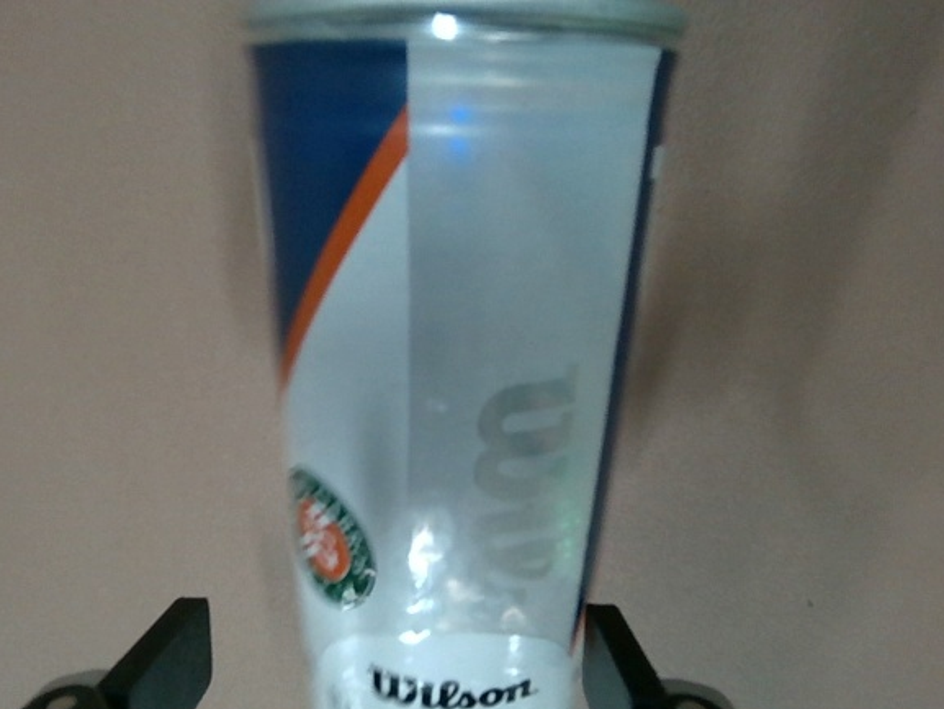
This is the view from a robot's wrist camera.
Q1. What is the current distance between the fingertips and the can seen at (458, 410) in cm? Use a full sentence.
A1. The straight-line distance between the gripper tips and the can seen at (458, 410) is 8.7 cm.

